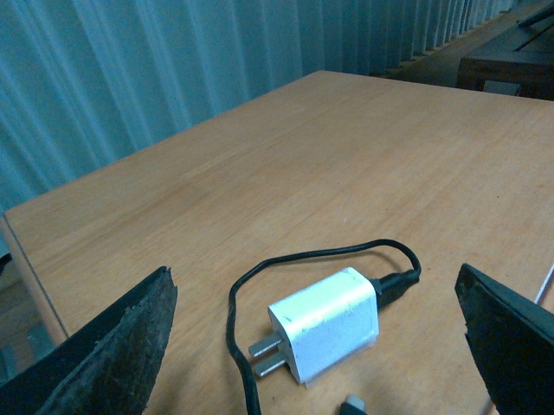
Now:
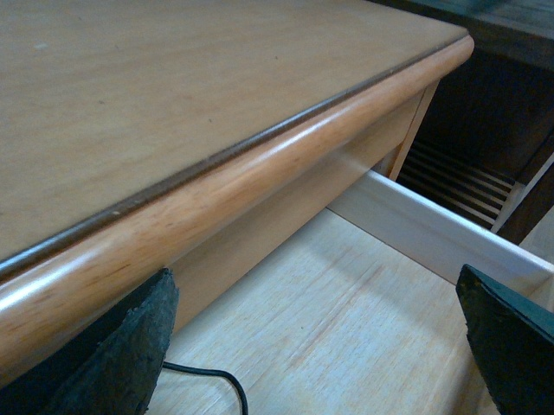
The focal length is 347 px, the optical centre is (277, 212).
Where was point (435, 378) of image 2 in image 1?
out of view
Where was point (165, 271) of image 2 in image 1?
on the gripper
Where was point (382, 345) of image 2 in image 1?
out of view
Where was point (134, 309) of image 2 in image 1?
on the gripper
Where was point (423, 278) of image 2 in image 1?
out of view
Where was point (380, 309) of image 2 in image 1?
out of view
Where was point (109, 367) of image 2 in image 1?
on the gripper
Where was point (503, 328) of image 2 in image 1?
on the gripper
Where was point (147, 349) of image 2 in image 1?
on the gripper
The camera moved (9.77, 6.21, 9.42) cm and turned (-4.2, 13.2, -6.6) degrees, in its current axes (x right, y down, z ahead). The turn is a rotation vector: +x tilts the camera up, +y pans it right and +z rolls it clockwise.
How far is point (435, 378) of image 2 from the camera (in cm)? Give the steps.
Match in image 1: out of view, so can't triangulate
Depth by eye ≈ 24.7 cm
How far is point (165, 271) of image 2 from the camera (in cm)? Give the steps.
Match in image 1: it moves with the camera, so can't triangulate
Depth by eye ≈ 9.3 cm
